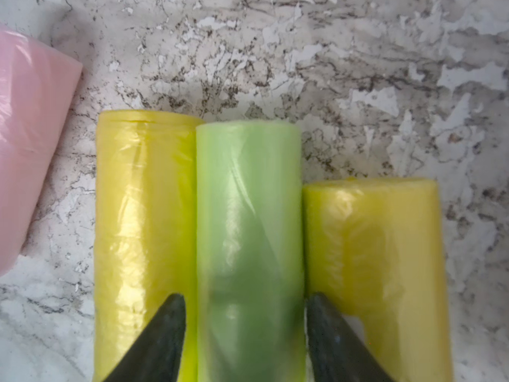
Right or left: which direction should I push the yellow roll located at x=374, y=246 to widen its gap from the photo's centre line?
(A) left (B) right
Answer:
B
After rotating the image 360 degrees, does the yellow roll located at x=374, y=246 appear to the left of the green roll located at x=251, y=277?
(A) yes (B) no
Answer:
B
